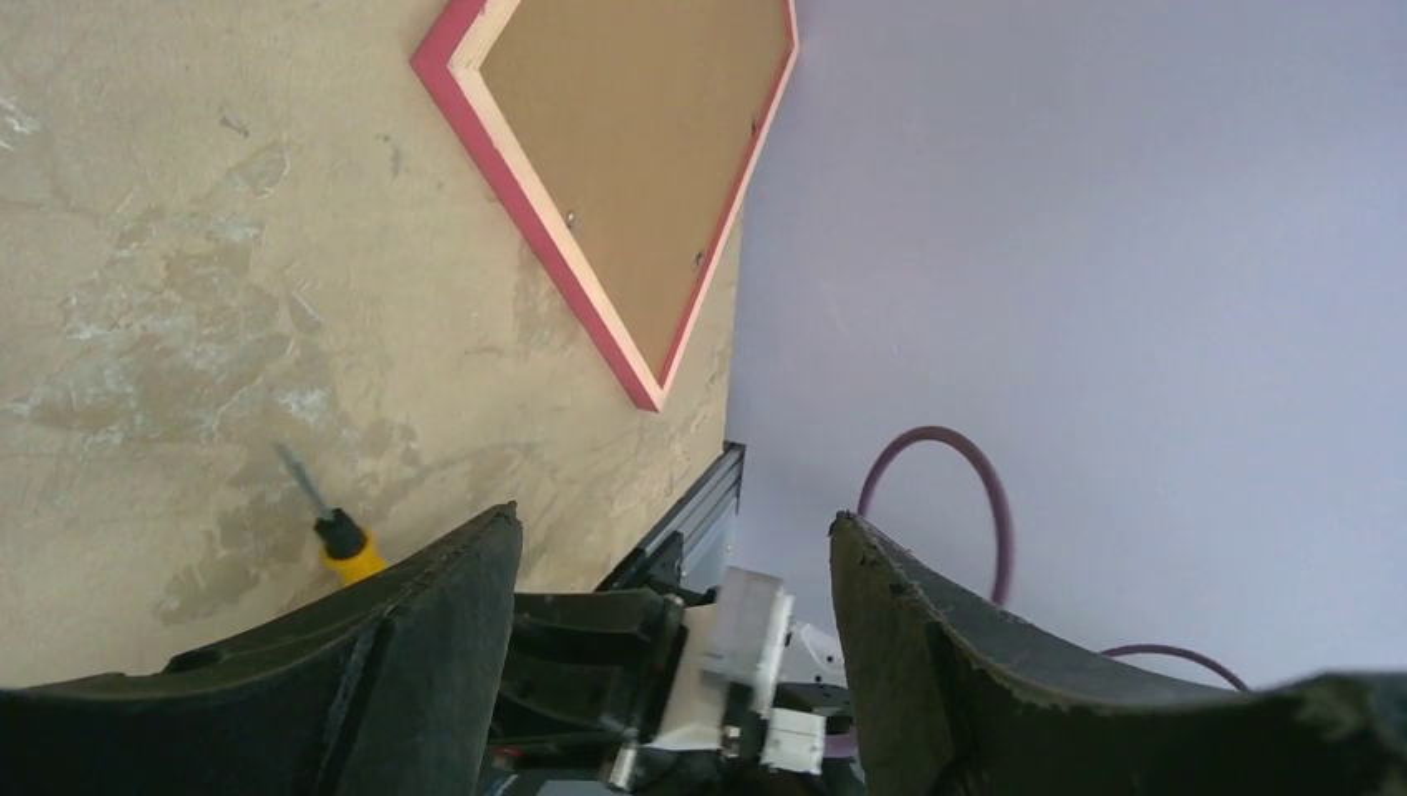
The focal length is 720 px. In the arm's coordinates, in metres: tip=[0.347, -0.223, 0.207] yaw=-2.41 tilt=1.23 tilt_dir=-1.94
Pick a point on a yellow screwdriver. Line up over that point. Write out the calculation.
Yellow screwdriver: pixel (354, 559)
Spot straight below the gripper: (93, 389)
Offset right in the picture ≈ 0.072 m
Offset up in the picture ≈ -0.108 m
Picture right, in the arm's axes = (cos(yaw), sin(yaw)) = (cos(-2.41), sin(-2.41)) = (-0.744, -0.668)
Picture up, in the arm's axes = (-sin(yaw), cos(yaw)) = (0.668, -0.744)
Move = offset right × picture right + offset up × picture up = 0.072 × (-0.744, -0.668) + (-0.108) × (0.668, -0.744) = (-0.126, 0.032) m
New position = tip + move = (0.347, -0.223) + (-0.126, 0.032) = (0.221, -0.191) m
Distance to move = √((-0.126)² + 0.032²) = 0.130 m
Already lined up (within 0.02 m)? 0.130 ≥ 0.02, so no
